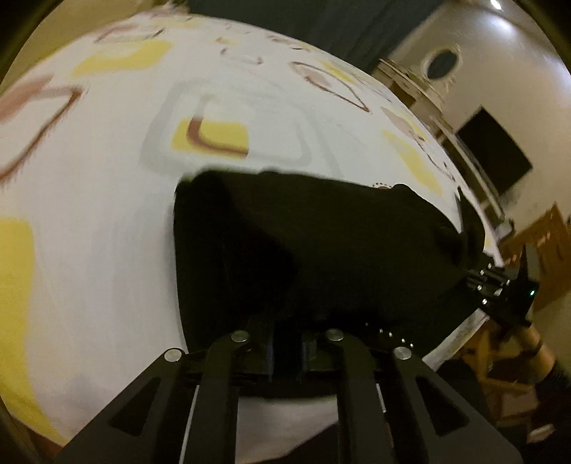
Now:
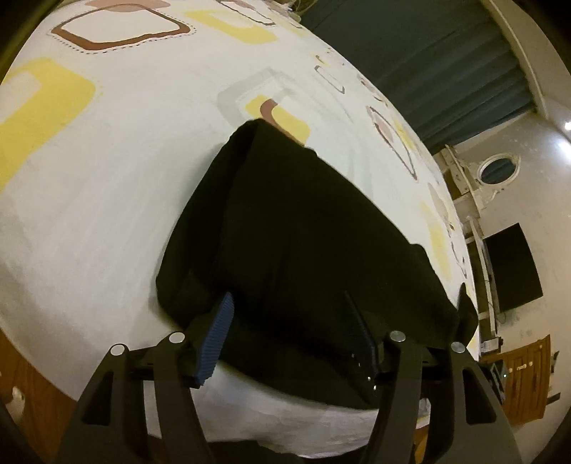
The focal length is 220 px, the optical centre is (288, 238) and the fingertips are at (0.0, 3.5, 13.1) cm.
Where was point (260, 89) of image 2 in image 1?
[177, 114]
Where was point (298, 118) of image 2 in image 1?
[229, 121]
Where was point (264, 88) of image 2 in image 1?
[181, 110]
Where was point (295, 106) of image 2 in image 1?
[220, 110]
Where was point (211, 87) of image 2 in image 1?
[131, 146]
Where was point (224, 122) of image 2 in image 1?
[161, 179]
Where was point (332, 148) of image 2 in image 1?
[276, 133]
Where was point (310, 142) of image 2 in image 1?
[253, 141]
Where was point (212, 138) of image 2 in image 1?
[160, 205]
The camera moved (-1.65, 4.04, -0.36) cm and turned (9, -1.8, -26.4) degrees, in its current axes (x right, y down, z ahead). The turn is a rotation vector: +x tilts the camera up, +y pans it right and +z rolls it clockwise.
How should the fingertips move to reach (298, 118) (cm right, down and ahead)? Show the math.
Match in image 1: (229, 121)
Lens distortion: noticeable, but triangulation still works here
Corrected for the turn = (229, 121) rotated by (-9, 1.8, 26.4) degrees = (286, 151)
Disparity in y = 151 - 118 = 33 px
Pixels from centre = 151 - 238 = -87 px
Depth = (focal length * move down - pixels from centre * move ahead) / disparity = (220 * 4.04 - (-87) * (-0.36)) / 33 = (888.8 - 31.32) / 33 = 857.48 / 33 = 26.0 cm
Right of the camera ~ 1.4 cm
Down from the camera ~ -15.9 cm
From the fingertips = (right, down, depth) - fingertips = (1.4, -15.9, 26.0) - (0.0, 3.5, 13.1) = (1.4, -19.4, 12.9) cm
Would the fingertips close on that exact spot? no
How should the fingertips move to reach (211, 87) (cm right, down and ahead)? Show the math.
Match in image 1: (131, 146)
Lens distortion: noticeable, but triangulation still works here
Corrected for the turn = (131, 146) rotated by (-9, 1.8, 26.4) degrees = (196, 132)
Disparity in y = 132 - 87 = 45 px
Pixels from centre = 132 - 238 = -106 px
Depth = (focal length * move down - pixels from centre * move ahead) / disparity = (220 * 4.04 - (-106) * (-0.36)) / 45 = (888.8 - 38.16) / 45 = 850.64 / 45 = 18.9 cm
Right of the camera ~ -8.5 cm
Down from the camera ~ -16.6 cm
From the fingertips = (right, down, depth) - fingertips = (-8.5, -16.6, 18.9) - (0.0, 3.5, 13.1) = (-8.5, -20.1, 5.8) cm
Would the fingertips close on that exact spot? no
